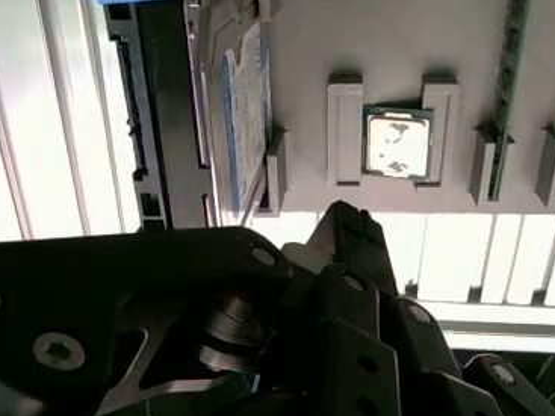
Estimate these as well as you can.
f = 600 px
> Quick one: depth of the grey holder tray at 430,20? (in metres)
Approx. 0.29m.
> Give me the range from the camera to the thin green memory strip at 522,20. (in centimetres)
Approx. 27cm.
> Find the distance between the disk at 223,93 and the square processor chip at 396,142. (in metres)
Approx. 0.14m.
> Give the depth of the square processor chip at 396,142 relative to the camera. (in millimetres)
Approx. 312mm.
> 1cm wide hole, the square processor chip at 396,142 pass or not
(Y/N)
N.
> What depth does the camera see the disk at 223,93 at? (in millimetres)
Approx. 195mm.
